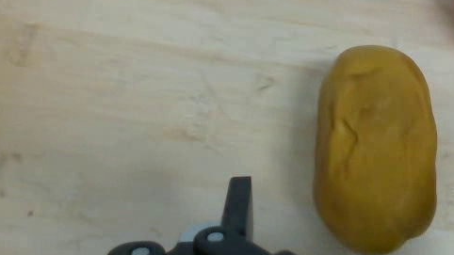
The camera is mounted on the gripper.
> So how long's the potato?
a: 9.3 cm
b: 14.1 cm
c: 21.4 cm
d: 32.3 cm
a
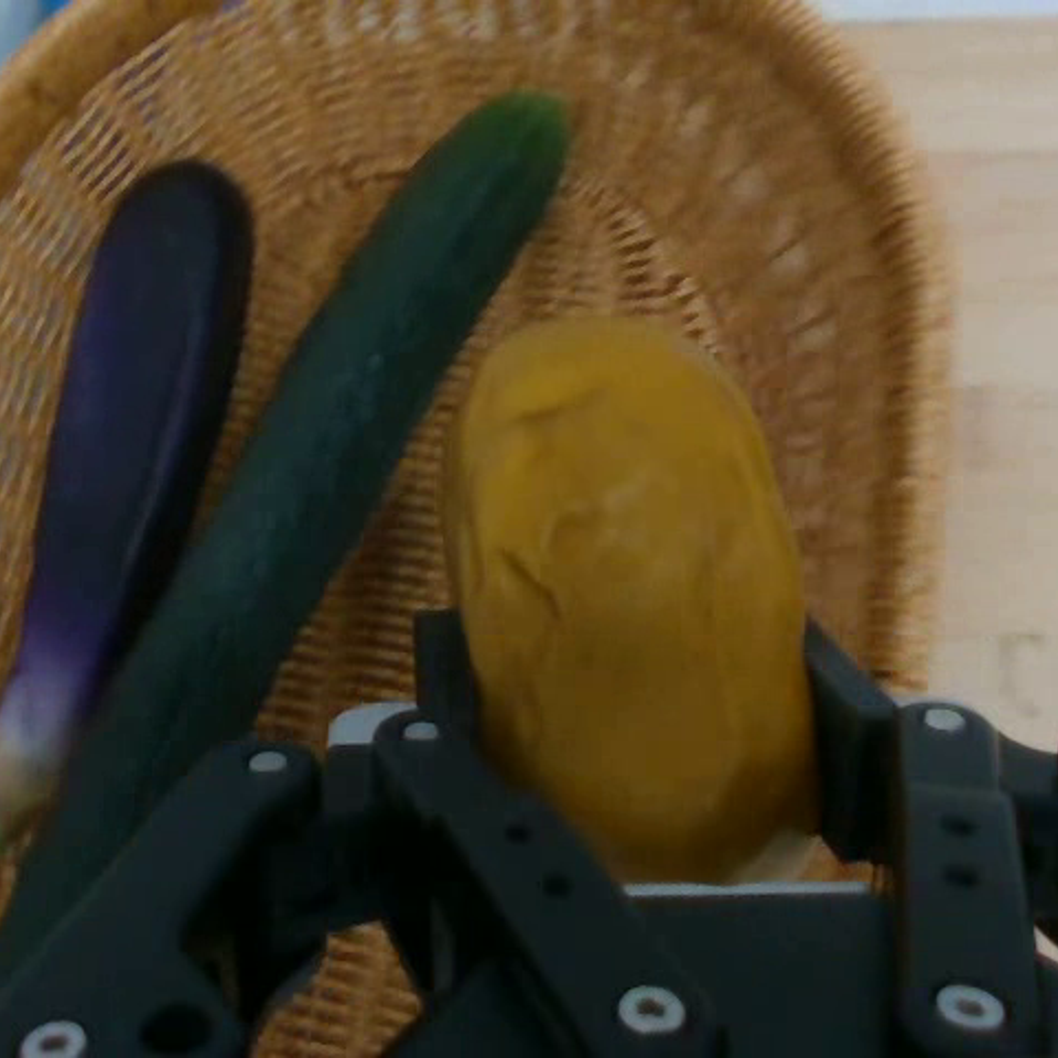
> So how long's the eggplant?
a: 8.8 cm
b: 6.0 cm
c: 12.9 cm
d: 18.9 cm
d
